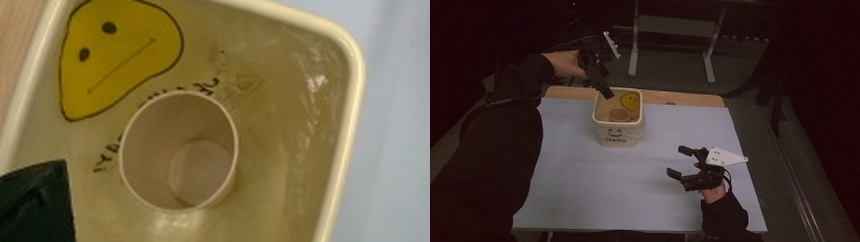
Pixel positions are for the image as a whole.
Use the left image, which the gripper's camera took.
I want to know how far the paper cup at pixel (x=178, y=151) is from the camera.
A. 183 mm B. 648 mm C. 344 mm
C
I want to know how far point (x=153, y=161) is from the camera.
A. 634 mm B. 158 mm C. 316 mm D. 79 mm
C
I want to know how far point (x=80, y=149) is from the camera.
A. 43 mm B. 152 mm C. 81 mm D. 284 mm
D
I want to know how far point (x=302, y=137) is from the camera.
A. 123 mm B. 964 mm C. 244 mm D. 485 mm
C
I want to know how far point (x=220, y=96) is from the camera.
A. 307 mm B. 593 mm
A
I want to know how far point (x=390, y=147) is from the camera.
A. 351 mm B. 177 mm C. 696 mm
A
